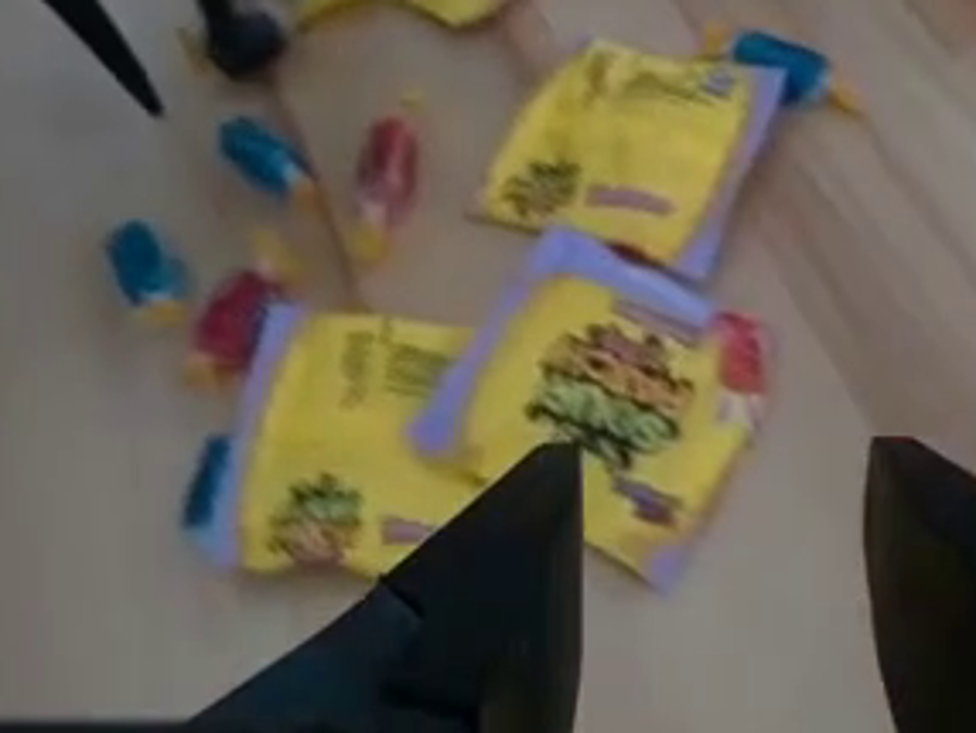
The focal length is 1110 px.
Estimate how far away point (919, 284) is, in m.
0.32
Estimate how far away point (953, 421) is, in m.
0.29
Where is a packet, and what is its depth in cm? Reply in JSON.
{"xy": [609, 366], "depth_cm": 29.3}
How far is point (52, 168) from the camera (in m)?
0.36
